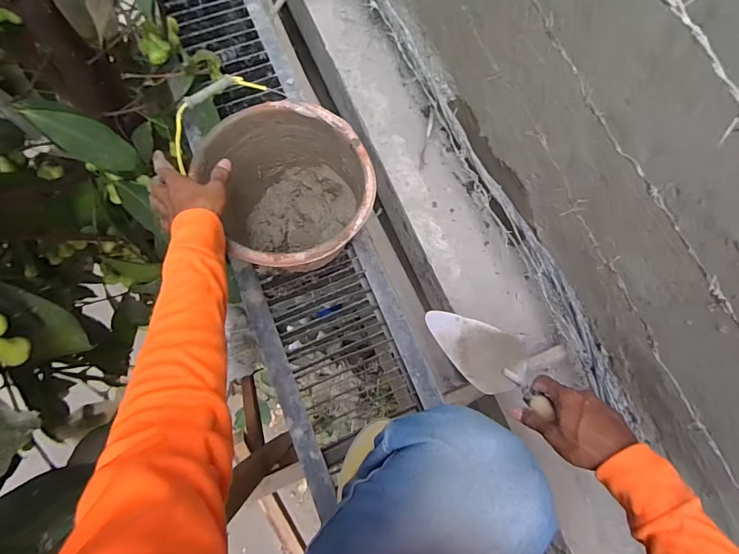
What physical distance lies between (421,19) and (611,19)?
1.826ft

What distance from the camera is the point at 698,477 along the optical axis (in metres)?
0.677

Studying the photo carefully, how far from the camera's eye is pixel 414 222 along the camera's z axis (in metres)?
0.942

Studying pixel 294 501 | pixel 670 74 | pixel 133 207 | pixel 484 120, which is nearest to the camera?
pixel 670 74

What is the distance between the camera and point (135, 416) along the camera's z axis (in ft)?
1.155

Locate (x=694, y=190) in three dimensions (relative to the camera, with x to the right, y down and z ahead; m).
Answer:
(0.384, -0.102, 0.485)

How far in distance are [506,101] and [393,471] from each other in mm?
657

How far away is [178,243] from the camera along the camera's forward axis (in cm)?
47.1

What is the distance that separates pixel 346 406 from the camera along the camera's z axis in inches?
30.39

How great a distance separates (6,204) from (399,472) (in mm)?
963

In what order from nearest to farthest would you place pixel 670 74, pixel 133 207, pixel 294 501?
1. pixel 670 74
2. pixel 133 207
3. pixel 294 501

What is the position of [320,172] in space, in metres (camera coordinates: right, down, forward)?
(-0.090, -0.193, 0.761)

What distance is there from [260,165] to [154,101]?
276 millimetres

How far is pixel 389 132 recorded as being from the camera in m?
1.005

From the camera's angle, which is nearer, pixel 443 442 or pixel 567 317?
pixel 443 442

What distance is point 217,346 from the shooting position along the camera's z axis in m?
0.430

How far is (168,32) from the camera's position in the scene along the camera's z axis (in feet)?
2.702

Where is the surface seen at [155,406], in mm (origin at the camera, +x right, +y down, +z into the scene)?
(-189, 114, 362)

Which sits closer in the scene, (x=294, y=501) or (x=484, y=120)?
(x=484, y=120)

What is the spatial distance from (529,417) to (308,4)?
1163 mm

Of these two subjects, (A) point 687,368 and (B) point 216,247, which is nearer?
(B) point 216,247

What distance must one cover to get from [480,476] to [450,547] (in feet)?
0.157

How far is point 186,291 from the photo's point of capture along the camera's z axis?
0.442 m
